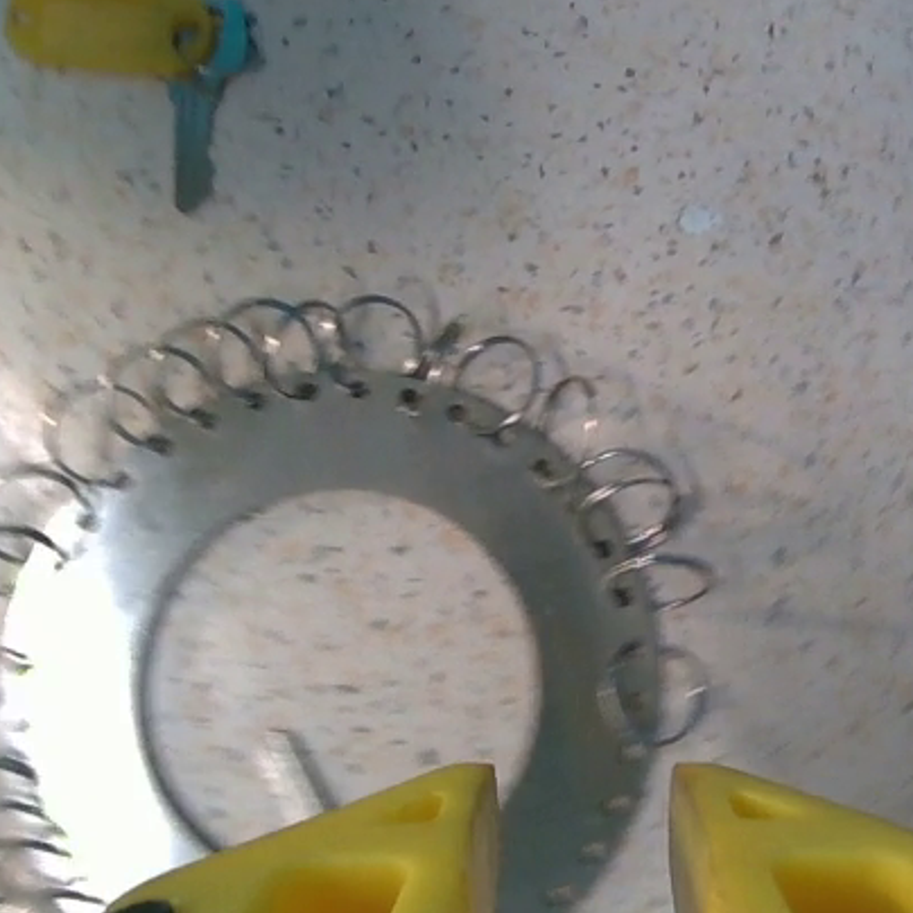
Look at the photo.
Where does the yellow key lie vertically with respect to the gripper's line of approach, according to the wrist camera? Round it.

3 in up.

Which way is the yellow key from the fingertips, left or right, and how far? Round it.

5 in to the left.

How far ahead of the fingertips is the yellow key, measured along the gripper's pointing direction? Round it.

6 in.

